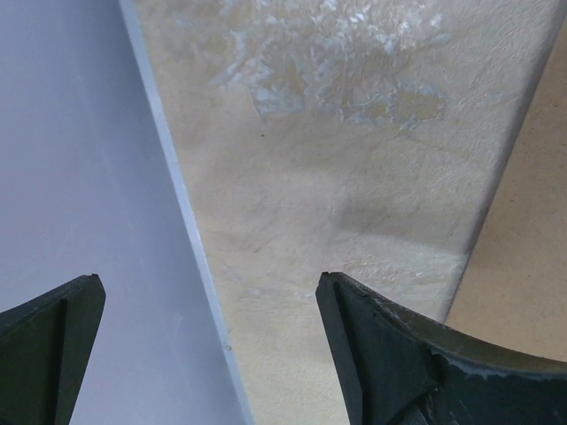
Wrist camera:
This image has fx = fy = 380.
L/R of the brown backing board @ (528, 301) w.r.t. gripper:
Right
